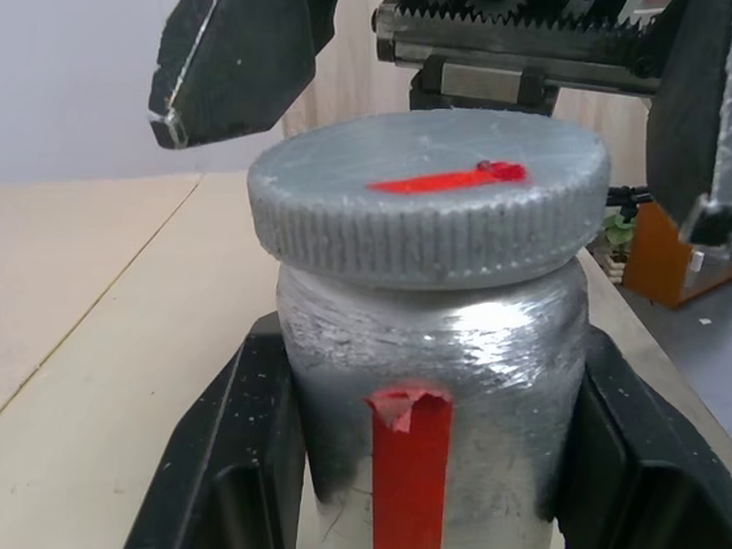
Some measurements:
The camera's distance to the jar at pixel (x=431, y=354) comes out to 6 cm.
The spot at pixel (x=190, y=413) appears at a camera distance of 7 cm.
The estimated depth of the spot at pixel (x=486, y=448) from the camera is 6 cm.
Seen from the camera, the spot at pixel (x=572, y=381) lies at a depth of 7 cm.
